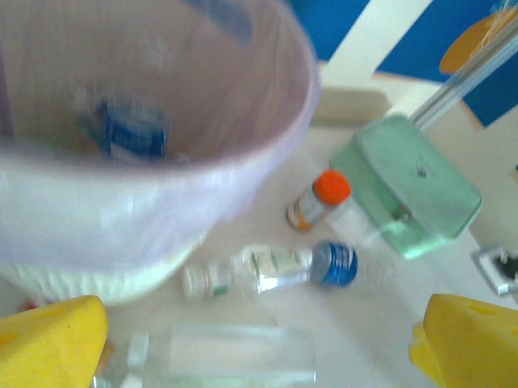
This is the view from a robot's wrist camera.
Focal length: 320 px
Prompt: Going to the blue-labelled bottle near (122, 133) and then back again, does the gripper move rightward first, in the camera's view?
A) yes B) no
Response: B)

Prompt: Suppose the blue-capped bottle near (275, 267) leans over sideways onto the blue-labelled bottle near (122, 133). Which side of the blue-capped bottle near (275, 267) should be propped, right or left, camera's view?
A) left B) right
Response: A)

